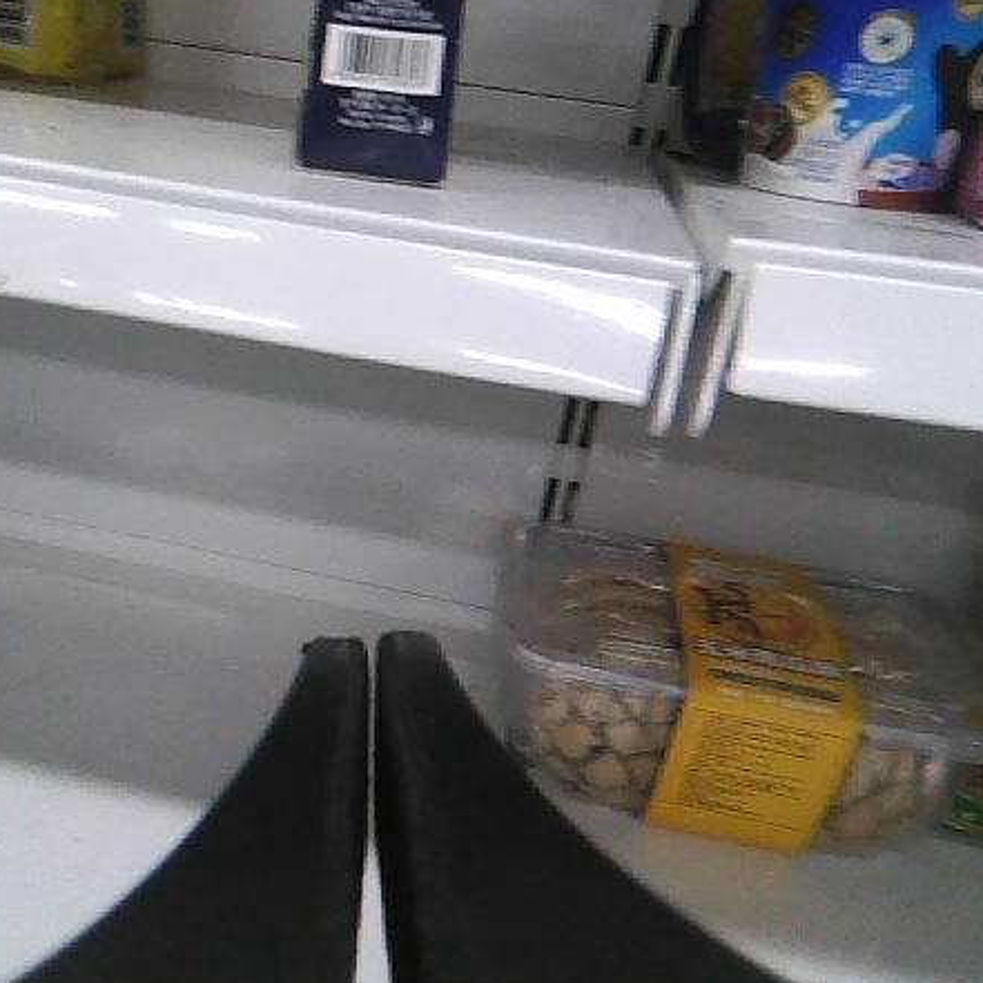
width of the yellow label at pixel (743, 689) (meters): 0.074
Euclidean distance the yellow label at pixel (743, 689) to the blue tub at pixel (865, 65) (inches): 10.1
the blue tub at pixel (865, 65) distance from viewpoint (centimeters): 33.7
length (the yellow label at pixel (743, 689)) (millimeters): 145
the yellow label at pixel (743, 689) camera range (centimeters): 46.7
